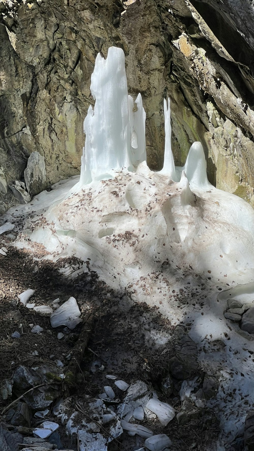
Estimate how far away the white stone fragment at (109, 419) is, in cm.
313.5
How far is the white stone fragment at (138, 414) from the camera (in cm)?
328.7
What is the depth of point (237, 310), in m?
4.18
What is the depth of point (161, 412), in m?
3.30
